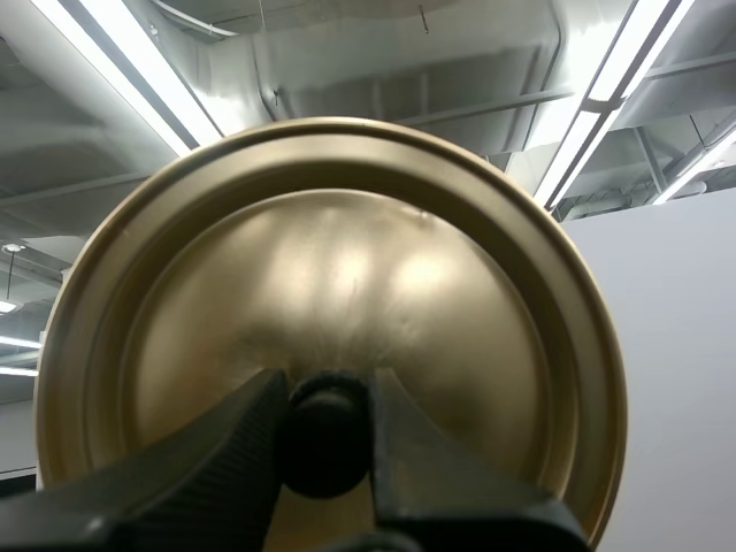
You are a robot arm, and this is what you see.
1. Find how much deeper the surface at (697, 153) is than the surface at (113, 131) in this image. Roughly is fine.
The gap is 1.0 metres.
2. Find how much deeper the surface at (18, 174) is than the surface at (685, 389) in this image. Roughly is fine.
The gap is 1.9 metres.
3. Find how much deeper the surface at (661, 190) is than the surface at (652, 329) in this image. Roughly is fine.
The gap is 2.9 metres.
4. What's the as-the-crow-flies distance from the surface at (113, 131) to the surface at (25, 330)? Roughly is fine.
About 2.8 metres, straight-line.
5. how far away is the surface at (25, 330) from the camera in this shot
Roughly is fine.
4.0 metres or so.
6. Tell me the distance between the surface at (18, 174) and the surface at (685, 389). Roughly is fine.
Roughly 3.1 metres.
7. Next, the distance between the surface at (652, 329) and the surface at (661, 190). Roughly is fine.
Around 3.5 metres, point to point.
